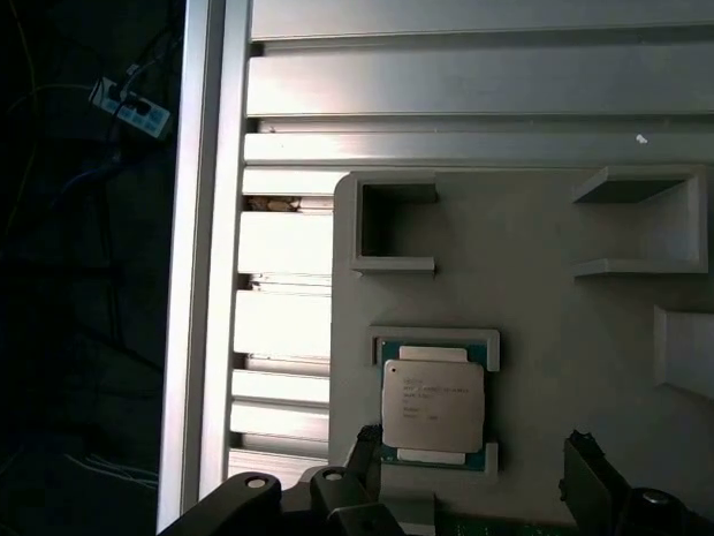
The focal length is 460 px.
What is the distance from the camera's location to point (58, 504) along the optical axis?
1119 mm

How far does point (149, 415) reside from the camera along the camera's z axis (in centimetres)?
107.4

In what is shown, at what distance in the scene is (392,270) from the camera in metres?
0.181

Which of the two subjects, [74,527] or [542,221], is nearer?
[542,221]

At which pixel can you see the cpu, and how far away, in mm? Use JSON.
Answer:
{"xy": [433, 407], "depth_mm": 187}

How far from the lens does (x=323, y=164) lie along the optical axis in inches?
8.75

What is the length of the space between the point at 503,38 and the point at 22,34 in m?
1.496

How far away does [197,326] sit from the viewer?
0.752ft

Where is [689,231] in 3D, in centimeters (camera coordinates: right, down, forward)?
(11.4, -1.3, 15.6)

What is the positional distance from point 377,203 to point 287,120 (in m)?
0.067

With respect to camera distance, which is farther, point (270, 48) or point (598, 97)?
point (270, 48)

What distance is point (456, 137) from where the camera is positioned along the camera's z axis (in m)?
0.211

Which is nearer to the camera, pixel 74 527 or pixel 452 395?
pixel 452 395

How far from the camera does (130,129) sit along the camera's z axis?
1128mm

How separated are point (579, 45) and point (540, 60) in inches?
0.69

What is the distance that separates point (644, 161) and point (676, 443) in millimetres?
117

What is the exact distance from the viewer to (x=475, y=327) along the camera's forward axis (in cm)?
19.9

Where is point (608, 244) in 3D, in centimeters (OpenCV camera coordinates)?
(10.5, -1.0, 19.0)
